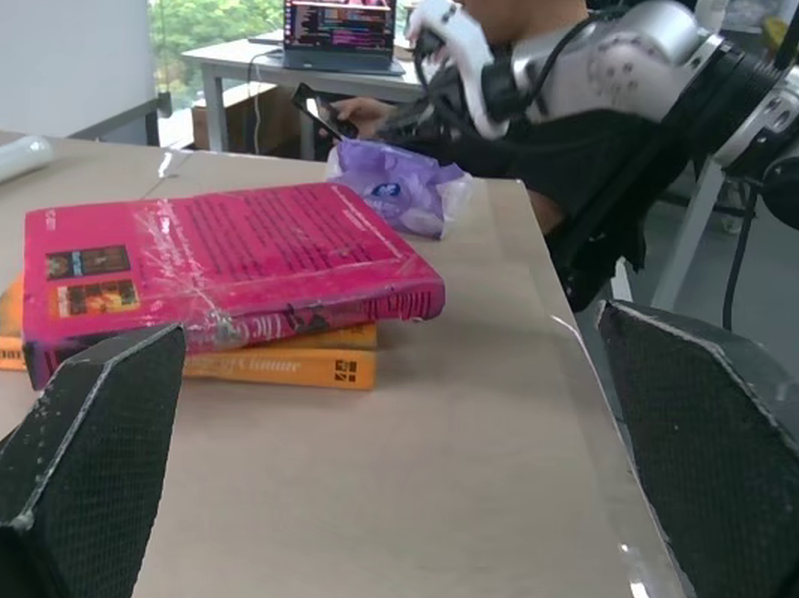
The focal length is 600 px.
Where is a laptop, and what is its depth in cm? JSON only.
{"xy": [341, 15], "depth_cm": 126.1}
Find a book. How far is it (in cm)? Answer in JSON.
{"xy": [218, 266], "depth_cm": 35.3}
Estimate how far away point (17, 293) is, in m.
0.359
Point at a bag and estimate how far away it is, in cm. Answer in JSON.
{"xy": [400, 189], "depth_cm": 53.3}
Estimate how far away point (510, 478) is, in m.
0.285
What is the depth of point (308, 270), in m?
0.356
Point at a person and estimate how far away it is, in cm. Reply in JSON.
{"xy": [517, 2], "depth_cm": 80.7}
